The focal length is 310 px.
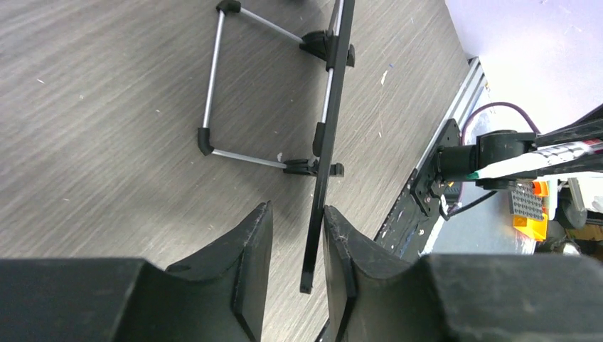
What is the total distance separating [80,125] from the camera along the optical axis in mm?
228

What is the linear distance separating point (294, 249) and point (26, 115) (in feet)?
0.858

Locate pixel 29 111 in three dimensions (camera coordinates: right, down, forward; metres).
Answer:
(-0.188, -0.043, 0.210)

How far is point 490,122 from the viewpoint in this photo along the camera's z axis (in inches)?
28.28

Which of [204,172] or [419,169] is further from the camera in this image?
[419,169]

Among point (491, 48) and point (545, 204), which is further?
point (545, 204)

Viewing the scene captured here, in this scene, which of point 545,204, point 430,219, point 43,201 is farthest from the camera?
point 545,204

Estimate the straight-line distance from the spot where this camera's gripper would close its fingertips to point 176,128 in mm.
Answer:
174

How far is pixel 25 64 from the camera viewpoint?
0.210 metres

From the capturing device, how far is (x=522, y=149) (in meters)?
0.431

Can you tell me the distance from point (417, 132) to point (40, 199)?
0.499 m

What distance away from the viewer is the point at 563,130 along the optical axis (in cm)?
18.0

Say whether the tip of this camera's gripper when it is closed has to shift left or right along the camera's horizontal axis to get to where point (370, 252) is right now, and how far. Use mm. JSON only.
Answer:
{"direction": "right", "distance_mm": 21}

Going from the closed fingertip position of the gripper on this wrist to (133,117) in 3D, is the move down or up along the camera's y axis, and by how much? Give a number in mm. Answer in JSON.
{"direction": "up", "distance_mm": 64}

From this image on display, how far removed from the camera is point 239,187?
309 millimetres

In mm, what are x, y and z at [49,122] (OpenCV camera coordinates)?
(-180, -36, 217)

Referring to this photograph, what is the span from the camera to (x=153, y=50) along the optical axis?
10.30 inches

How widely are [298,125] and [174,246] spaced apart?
18.4 cm

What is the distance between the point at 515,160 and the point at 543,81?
2.118 feet

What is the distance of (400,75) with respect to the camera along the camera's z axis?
0.496 meters

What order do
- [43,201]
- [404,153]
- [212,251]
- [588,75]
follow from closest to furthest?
[212,251] < [43,201] < [404,153] < [588,75]

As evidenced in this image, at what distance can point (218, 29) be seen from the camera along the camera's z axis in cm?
29.8

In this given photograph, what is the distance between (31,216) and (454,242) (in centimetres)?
61.8

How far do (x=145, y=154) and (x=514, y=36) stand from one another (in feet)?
2.374

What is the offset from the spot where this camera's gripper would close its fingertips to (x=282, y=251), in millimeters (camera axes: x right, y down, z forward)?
(-18, 69, 190)

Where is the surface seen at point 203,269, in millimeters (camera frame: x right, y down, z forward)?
(-23, 22, 71)

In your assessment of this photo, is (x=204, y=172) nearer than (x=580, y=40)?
Yes
